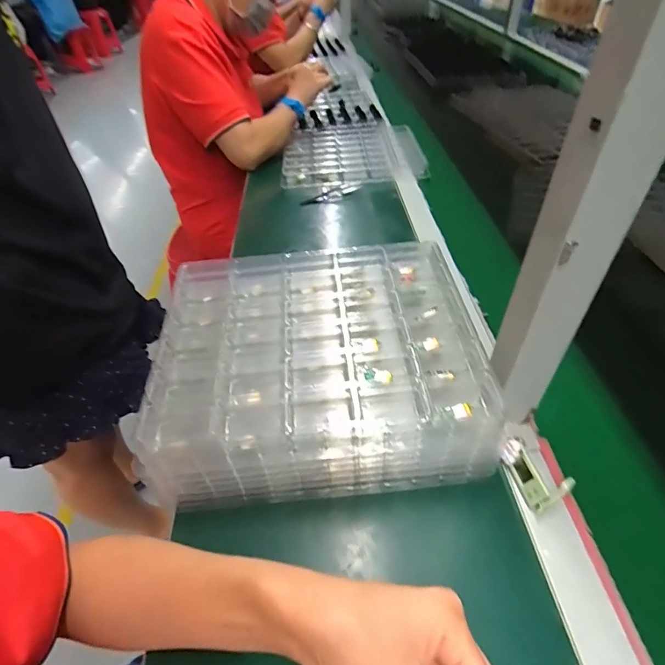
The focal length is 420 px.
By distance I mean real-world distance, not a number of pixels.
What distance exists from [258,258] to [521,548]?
1.250ft

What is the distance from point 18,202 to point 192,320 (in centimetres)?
27.6

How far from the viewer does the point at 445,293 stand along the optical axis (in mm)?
439

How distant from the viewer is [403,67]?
4.243 feet

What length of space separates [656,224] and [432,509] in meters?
0.582

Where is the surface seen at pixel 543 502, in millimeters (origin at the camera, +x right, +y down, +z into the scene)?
(178, 143, 357)

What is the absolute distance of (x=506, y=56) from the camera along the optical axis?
1.745 metres

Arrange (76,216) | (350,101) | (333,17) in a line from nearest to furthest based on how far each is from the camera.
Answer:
(76,216) → (350,101) → (333,17)

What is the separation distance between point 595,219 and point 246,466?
300 millimetres

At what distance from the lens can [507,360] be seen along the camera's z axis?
1.199 feet

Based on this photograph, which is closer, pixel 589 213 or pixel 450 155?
pixel 589 213

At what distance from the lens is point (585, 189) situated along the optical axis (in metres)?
0.254

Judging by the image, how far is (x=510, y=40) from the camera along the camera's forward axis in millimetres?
1703

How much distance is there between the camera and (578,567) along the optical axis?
0.339 metres

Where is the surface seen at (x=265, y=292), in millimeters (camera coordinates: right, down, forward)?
(-76, -45, 476)

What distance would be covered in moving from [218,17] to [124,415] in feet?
2.693

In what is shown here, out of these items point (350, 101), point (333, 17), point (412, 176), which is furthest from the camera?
point (333, 17)

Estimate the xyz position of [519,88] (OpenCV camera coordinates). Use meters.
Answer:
(0.502, -0.655, 1.137)

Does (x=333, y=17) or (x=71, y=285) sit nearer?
(x=71, y=285)

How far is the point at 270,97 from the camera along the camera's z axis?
1092mm

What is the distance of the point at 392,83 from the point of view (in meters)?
1.284

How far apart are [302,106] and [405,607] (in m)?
0.984

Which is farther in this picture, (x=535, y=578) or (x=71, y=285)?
(x=71, y=285)
